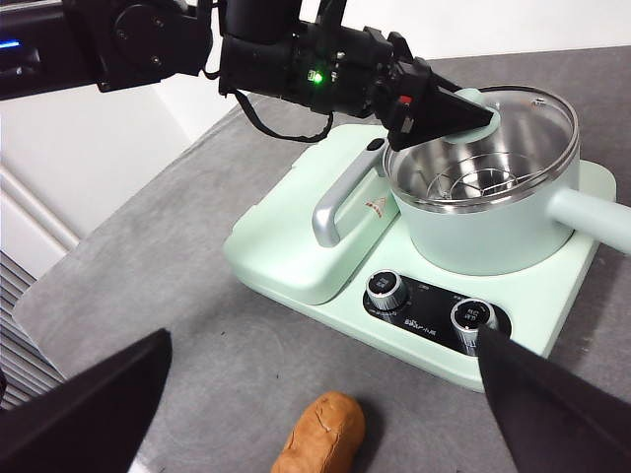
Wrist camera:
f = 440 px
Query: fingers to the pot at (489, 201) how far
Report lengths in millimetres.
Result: approximately 248 mm
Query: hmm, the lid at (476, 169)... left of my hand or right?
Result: right
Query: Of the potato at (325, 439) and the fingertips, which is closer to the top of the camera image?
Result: the fingertips
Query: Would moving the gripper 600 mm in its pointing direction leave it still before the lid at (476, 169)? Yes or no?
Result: no
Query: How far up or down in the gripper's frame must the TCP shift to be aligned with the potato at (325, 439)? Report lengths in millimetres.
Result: 205 mm down
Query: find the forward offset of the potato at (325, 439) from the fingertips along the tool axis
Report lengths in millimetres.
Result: approximately 166 mm
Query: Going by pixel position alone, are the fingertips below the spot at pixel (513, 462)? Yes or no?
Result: no
